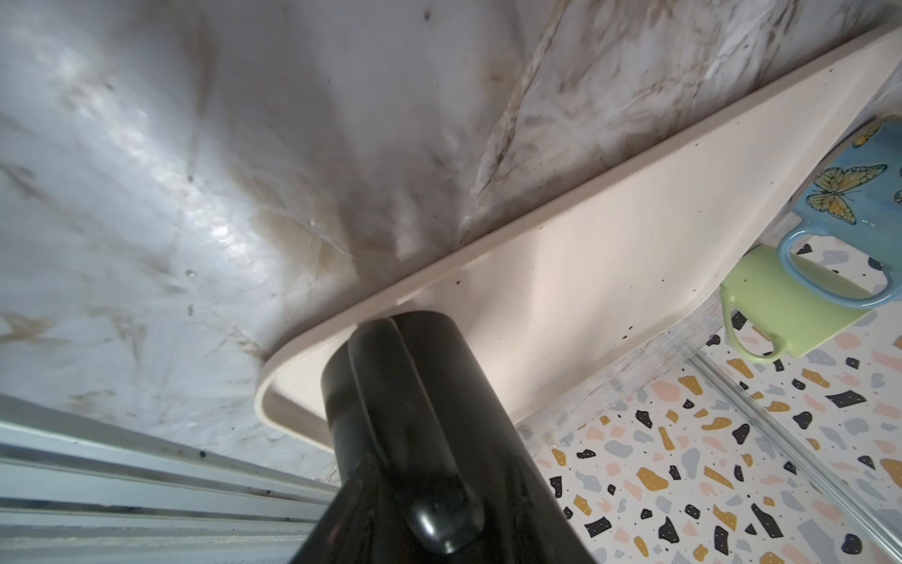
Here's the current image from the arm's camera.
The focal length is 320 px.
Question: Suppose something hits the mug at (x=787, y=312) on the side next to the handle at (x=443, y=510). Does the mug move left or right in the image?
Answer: right

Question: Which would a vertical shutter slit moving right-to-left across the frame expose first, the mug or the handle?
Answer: the mug

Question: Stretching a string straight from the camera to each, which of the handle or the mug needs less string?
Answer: the handle

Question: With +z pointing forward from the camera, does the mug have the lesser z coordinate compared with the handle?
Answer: no

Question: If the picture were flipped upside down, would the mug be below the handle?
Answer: yes

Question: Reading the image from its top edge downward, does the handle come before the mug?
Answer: no

